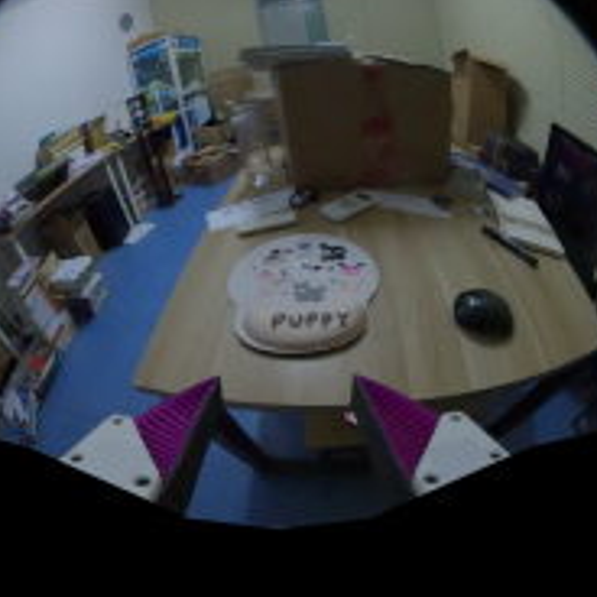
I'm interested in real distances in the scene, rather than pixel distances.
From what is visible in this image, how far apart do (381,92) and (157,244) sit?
1.89 m

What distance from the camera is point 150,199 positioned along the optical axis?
2.49 metres

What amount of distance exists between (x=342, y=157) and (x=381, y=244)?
0.25 m

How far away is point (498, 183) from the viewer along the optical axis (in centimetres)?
58.3

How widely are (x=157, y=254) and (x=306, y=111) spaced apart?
5.442 feet

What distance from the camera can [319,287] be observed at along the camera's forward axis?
41.8cm

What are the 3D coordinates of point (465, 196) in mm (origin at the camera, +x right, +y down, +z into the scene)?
(417, -238, 576)

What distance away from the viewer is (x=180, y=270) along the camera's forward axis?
1648 mm

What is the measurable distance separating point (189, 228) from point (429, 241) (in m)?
1.93

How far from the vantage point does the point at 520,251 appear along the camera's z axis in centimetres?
41.5

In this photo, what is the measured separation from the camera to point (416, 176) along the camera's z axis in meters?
0.62

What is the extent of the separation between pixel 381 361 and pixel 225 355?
194 millimetres

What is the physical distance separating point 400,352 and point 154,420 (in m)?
0.29

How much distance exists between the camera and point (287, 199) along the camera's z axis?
2.079 ft

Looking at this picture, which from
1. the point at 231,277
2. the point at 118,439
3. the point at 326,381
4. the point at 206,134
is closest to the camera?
the point at 118,439

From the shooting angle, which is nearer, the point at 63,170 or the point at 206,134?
the point at 63,170

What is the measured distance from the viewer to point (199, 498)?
2.496ft

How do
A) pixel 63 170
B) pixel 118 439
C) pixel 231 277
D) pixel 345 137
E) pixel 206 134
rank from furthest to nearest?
pixel 206 134 → pixel 63 170 → pixel 345 137 → pixel 231 277 → pixel 118 439

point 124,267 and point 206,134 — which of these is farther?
point 206,134

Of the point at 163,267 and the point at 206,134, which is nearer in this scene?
the point at 163,267

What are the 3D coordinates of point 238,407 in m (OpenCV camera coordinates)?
(-0.069, 0.131, 0.316)

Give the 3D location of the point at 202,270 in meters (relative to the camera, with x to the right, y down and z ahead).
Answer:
(-0.168, -0.047, 0.480)

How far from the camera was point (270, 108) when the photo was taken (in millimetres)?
921
